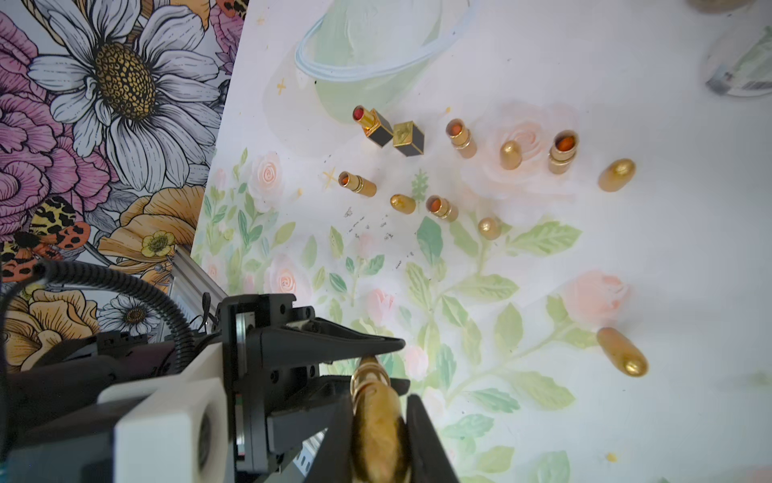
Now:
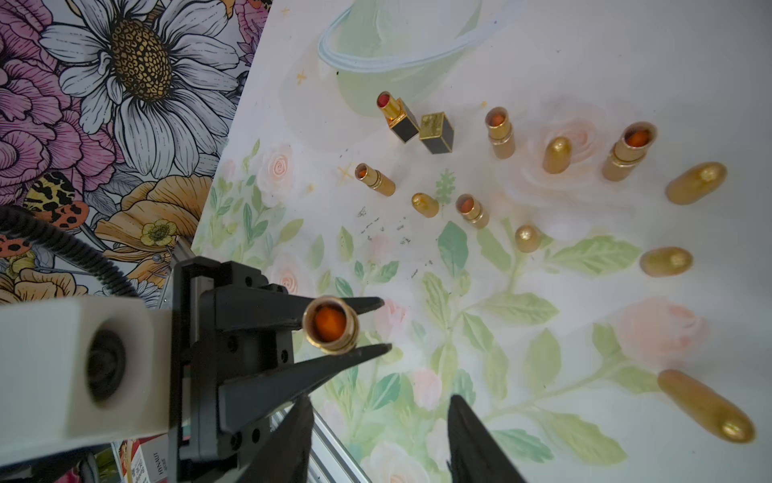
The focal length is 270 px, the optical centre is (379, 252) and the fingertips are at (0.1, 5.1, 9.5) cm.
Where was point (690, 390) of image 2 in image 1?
[612, 341]
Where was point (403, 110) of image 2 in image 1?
[377, 120]
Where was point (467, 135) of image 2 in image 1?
[435, 139]
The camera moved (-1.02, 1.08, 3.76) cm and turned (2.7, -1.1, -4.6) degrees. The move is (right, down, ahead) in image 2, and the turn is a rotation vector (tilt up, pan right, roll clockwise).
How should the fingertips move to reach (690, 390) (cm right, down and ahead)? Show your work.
Match in image 1: (612, 341)
Lens distortion: small
With the camera's turn undone = (612, 341) rotated by (-2.7, 1.1, 4.6) degrees = (617, 376)
Shift in x = 617 - 690 = -73 px
Pixels from centre = 617 - 379 = 238 px
Depth = (focal length · move right - pixels from centre · move ahead) / shift = (270 · (-1.02) - 238 · 3.76) / (-73) = (-275.4 - 894.88) / (-73) = -1170.28 / (-73) = 16.0 cm
Right of the camera ≈ 18.5 cm
Down from the camera ≈ 7.6 cm
From the fingertips = (right, down, depth) - fingertips = (18.5, 7.6, 16.0) - (0.1, 5.1, 9.5) = (18.4, 2.5, 6.5) cm
Would closing now pinch that exact spot? no
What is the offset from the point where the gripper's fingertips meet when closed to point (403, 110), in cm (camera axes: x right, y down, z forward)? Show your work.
Match in image 1: (377, 120)
Lens distortion: small
With the camera's turn undone = (377, 120) rotated by (-2.7, 1.1, 4.6) degrees = (392, 136)
Shift in y = 136 - 110 = 26 px
Pixels from centre = 136 - 252 = -116 px
Depth = (focal length · move down - pixels from centre · move ahead) / shift = (270 · 1.08 - (-116) · 3.76) / 26 = (291.6 - (-436.16)) / 26 = 727.76 / 26 = 28.0 cm
Right of the camera ≈ 2.5 cm
Down from the camera ≈ -13.7 cm
From the fingertips = (right, down, depth) - fingertips = (2.5, -13.7, 28.0) - (0.1, 5.1, 9.5) = (2.4, -18.8, 18.5) cm
Would closing now pinch that exact spot? no
